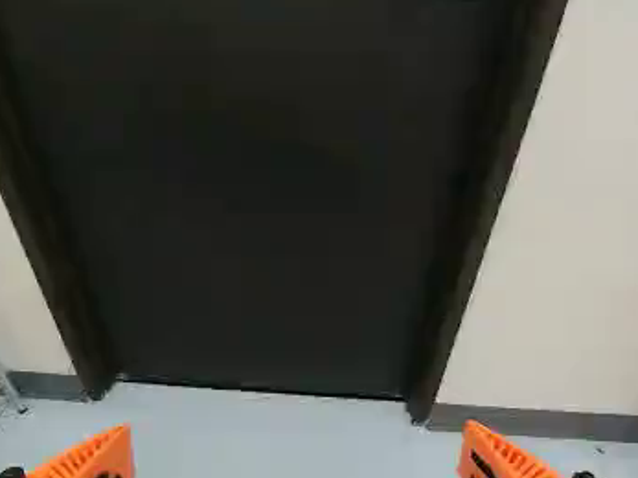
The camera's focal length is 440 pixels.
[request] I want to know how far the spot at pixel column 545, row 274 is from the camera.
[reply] 96.2 cm.
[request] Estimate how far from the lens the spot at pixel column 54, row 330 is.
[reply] The depth is 109.4 cm.
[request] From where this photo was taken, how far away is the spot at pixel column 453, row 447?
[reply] Its depth is about 110.7 cm.
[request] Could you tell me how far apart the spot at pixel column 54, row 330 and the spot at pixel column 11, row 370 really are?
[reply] My estimate is 22.8 cm.
